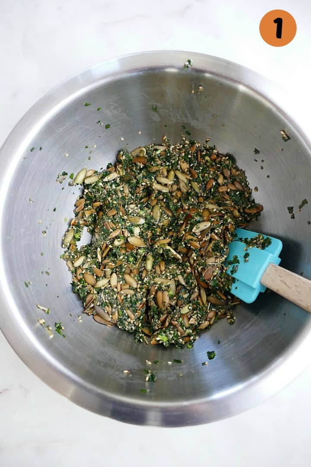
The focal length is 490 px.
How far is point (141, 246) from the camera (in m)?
0.409
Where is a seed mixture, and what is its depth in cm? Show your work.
Pixel: (159, 239)
Endpoints: (129, 331), (191, 142)
Span in pixels = √((191 − 129)² + (331 − 142)²) = 199 px
Actual span ≈ 16.3 cm
Depth = focal length × actual span / span in pixels = 490 × 16.3 / 199 = 40.1 cm
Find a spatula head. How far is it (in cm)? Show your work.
Pixel: (250, 264)
Endpoints: (241, 299), (257, 233)
Span in pixels = √((257 − 241)² + (299 − 233)²) = 68 px
Actual span ≈ 5.2 cm
Depth = focal length × actual span / span in pixels = 490 × 5.2 / 68 = 37.5 cm
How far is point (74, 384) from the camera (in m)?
0.345
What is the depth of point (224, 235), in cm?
40.9
